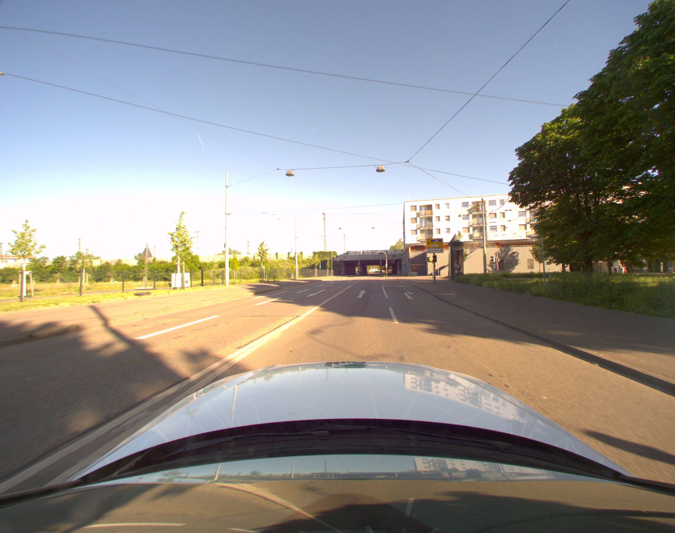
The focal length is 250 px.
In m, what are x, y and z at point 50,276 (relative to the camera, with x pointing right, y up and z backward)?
(-16.16, -0.62, -13.99)

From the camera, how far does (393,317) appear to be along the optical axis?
7.90m

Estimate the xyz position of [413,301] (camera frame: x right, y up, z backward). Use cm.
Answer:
(353, -176, -1243)

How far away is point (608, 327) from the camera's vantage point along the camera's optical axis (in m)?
5.83

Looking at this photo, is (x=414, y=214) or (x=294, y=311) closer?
(x=294, y=311)

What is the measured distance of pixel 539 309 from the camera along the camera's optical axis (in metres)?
8.47

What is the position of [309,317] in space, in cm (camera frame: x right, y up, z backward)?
(-105, -164, -807)

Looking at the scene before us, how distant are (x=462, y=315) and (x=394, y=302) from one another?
381 cm

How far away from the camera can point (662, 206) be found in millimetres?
12159

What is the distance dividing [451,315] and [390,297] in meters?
6.02

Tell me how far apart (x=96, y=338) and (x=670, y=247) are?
92.4ft

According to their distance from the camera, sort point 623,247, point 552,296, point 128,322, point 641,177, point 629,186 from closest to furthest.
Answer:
point 128,322 → point 552,296 → point 641,177 → point 623,247 → point 629,186

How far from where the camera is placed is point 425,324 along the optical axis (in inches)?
268

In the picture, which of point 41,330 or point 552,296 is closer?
point 41,330

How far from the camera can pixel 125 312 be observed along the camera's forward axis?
9394 millimetres

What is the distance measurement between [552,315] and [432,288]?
12.3 m

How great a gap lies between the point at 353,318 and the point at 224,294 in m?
11.6

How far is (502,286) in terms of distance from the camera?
16056 millimetres

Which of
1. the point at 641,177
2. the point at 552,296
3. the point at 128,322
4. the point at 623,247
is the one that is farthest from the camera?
the point at 623,247

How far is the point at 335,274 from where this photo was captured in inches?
2989

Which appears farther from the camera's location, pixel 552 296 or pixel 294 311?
pixel 552 296

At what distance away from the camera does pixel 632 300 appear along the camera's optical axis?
794 cm

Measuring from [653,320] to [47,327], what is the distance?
15912 mm
